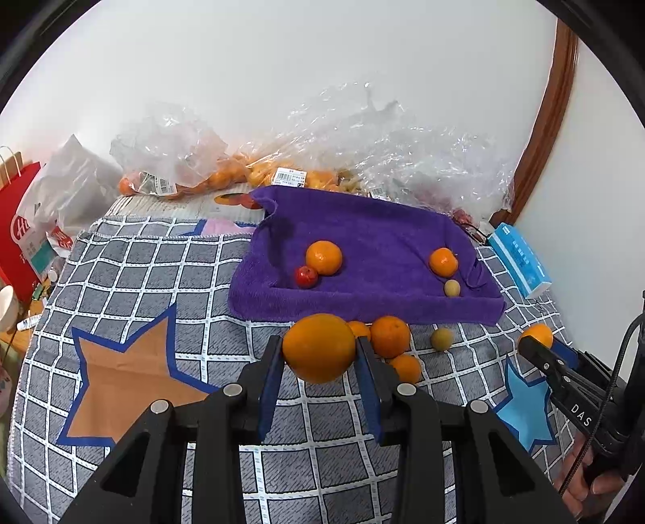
camera depth of point (198,310) ... 0.221 m
camera depth of point (336,283) ... 0.283 m
camera depth of point (159,183) ... 0.299 m
camera depth of point (462,401) ... 0.208 m
camera depth of point (409,86) ... 0.363 m
camera depth of point (244,315) ... 0.223 m
point (298,431) camera distance ... 0.165 m
point (298,431) / point (462,401) distance ... 0.173 m
